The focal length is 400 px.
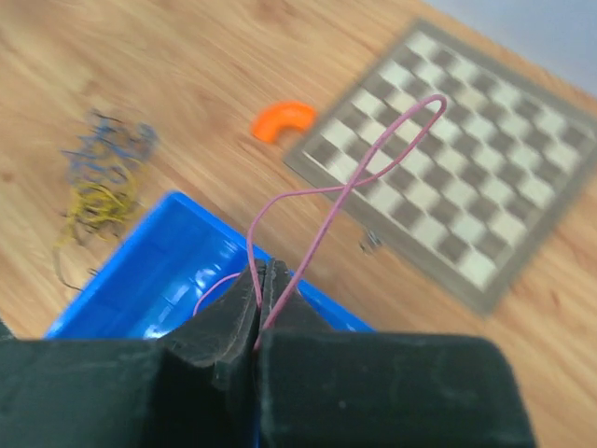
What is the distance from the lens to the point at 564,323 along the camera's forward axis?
44.7 centimetres

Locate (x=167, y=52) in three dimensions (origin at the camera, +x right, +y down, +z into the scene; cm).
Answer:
(-19.3, -25.3, 57.7)

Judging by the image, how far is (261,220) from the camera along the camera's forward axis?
0.49 metres

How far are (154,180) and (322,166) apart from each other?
217mm

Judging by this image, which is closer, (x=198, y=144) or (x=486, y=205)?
(x=486, y=205)

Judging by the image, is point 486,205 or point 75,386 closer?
point 75,386

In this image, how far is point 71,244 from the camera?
48.5 cm

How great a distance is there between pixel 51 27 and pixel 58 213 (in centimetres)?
31.9

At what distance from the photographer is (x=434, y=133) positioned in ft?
1.63

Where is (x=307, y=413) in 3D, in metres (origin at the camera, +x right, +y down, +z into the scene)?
(0.001, 0.014, 0.030)

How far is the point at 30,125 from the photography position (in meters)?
0.54

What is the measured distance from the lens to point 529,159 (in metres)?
0.48

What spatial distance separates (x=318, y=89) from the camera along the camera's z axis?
55.1cm

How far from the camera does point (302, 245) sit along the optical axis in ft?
1.57

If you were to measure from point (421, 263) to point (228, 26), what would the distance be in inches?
17.32

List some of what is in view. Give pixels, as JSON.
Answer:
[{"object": "thin pink cable", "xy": [355, 180]}]

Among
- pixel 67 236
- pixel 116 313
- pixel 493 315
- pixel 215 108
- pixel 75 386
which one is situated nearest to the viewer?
pixel 75 386

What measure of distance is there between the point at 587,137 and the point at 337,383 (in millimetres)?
586
